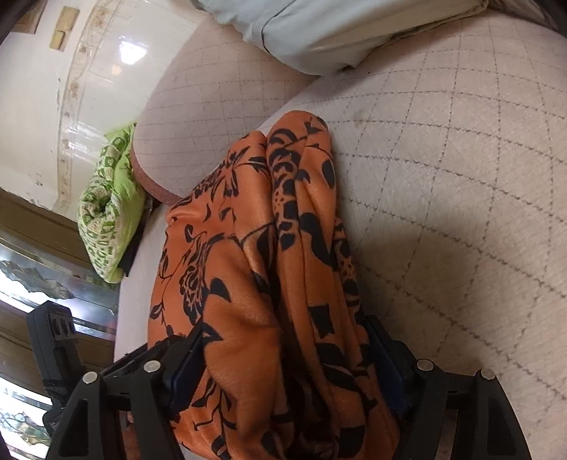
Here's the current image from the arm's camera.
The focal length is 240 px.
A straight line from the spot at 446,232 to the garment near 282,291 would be 3 inches long.
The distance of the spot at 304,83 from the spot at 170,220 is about 11 inches.
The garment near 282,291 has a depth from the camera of 4 inches.
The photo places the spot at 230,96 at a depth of 13 inches.
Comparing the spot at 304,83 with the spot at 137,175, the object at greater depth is the spot at 137,175.
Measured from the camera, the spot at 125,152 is 22 inches away.
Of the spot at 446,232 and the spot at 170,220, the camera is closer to the spot at 446,232.
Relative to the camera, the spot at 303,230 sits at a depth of 4 inches.
